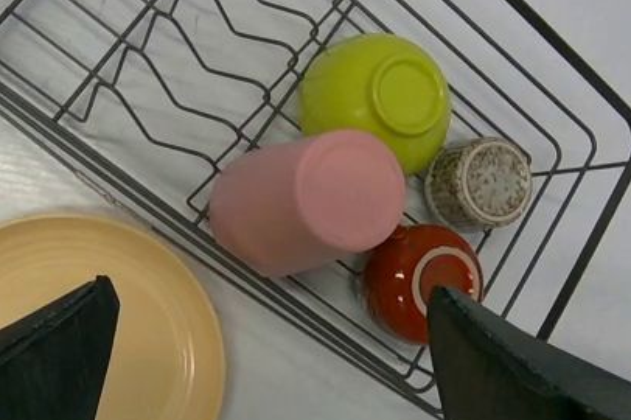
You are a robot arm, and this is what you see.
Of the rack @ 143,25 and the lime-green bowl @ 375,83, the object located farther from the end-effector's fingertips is the rack.
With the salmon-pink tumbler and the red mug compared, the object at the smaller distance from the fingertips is the salmon-pink tumbler.
